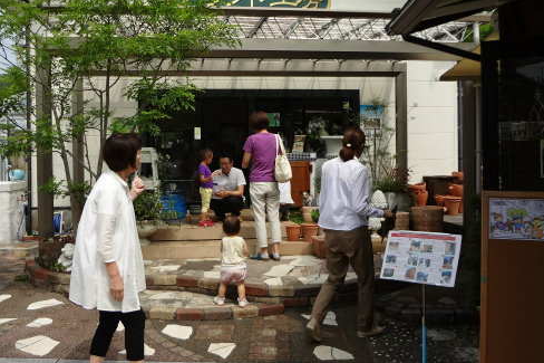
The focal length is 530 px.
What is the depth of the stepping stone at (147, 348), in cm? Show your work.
Endpoints: (118, 351), (154, 354)
True span ≈ 31.7 cm
Apparent span = √((154 - 118)² + (354 - 351)²) = 36 px
Depth = focal length · true span / apparent span = 530 · 31.7 / 36 = 466.7 cm
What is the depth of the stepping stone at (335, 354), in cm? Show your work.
Endpoints: (313, 352), (353, 355)
True span ≈ 34.6 cm
Apparent span = √((353 - 313)² + (355 - 352)²) = 40 px
Depth = focal length · true span / apparent span = 530 · 34.6 / 40 = 458.4 cm
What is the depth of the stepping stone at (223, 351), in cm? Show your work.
Endpoints: (207, 350), (232, 351)
True span ≈ 22.7 cm
Apparent span = √((232 - 207)² + (351 - 350)²) = 25 px
Depth = focal length · true span / apparent span = 530 · 22.7 / 25 = 481.2 cm
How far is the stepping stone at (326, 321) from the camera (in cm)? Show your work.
Endpoints: (300, 314), (336, 320)
True span ≈ 36.4 cm
Apparent span = √((336 - 300)² + (320 - 314)²) = 36 px
Depth = focal length · true span / apparent span = 530 · 36.4 / 36 = 535.9 cm
